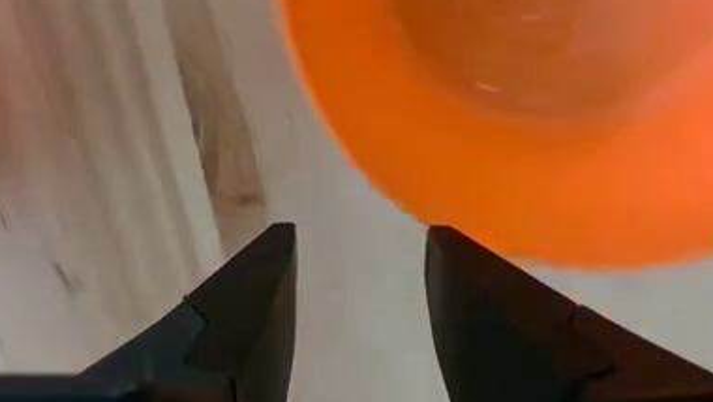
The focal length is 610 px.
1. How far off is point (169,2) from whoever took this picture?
14.7 cm
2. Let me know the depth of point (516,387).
7.4 cm
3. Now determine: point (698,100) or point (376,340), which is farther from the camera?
point (376,340)
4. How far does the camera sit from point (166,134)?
16.3 cm
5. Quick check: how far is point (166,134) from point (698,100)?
13.4 cm
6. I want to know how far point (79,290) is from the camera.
18.8 cm
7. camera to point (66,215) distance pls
17.5 cm
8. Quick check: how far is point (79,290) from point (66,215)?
2.7 cm
